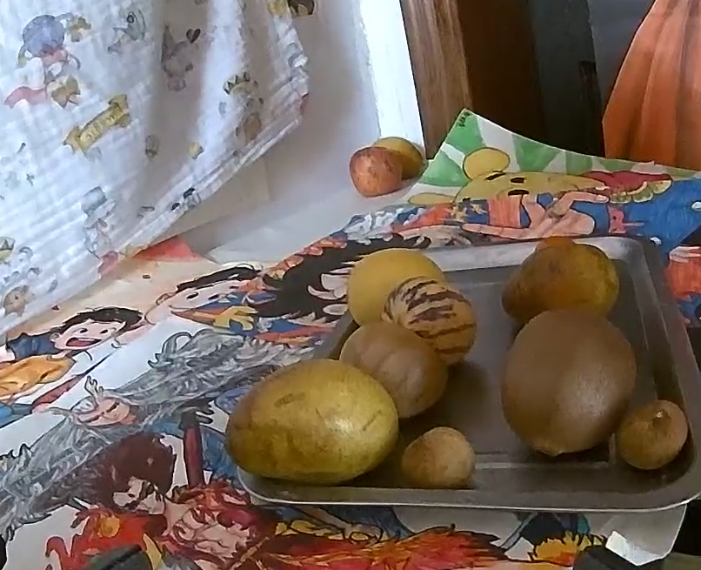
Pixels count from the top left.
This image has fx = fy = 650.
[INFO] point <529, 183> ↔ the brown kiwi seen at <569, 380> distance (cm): 50
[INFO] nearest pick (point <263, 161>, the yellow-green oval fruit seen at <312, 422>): yellow-green oval fruit seen at <312, 422>
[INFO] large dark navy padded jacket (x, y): no large dark navy padded jacket visible
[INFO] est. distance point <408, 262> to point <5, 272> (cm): 33
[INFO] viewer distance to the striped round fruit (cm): 33
